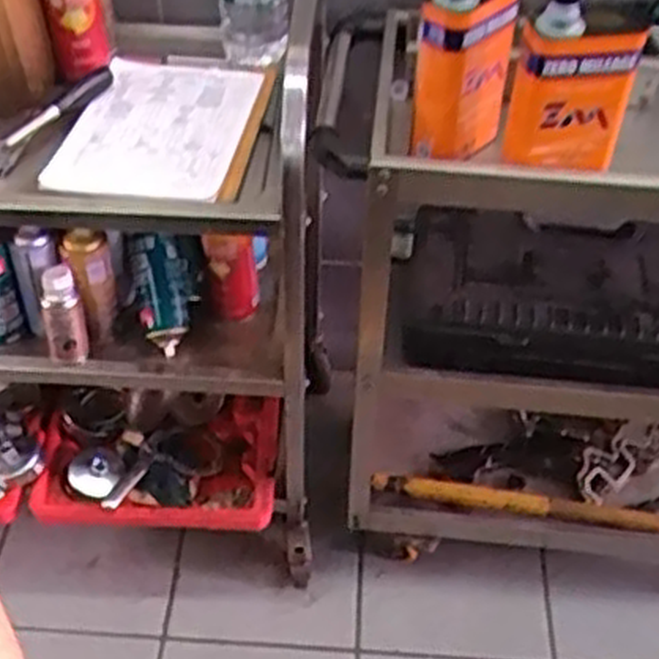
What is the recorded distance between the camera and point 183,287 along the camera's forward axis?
1313mm

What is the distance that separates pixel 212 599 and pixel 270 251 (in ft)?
1.925

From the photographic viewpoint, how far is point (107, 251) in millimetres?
1254

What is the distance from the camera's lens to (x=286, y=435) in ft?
4.768

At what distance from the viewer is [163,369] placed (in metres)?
1.286

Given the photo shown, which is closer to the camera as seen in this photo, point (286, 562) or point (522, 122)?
point (522, 122)

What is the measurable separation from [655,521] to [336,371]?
62.2 centimetres

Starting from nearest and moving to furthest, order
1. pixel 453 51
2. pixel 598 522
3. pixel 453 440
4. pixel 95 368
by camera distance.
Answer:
pixel 453 51, pixel 95 368, pixel 598 522, pixel 453 440

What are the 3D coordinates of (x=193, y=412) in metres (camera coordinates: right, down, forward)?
(-0.231, 0.140, 1.584)

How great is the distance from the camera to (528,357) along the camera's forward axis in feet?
4.145

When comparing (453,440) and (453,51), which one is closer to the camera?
(453,51)

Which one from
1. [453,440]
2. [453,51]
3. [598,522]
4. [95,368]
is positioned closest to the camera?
[453,51]

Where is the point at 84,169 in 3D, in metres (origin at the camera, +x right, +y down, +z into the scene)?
(-0.304, -0.198, 1.169)

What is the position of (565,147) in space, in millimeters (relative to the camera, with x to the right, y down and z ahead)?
(239, -185, 972)

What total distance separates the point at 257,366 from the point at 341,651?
0.508 m

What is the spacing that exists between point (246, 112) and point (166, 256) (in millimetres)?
226

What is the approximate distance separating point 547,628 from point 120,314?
2.770ft

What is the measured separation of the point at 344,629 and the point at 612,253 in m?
0.720

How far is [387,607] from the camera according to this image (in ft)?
5.014

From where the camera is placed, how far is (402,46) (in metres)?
1.165

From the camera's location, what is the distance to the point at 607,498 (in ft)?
5.174

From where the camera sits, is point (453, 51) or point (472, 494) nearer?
point (453, 51)

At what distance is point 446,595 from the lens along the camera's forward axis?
5.085ft
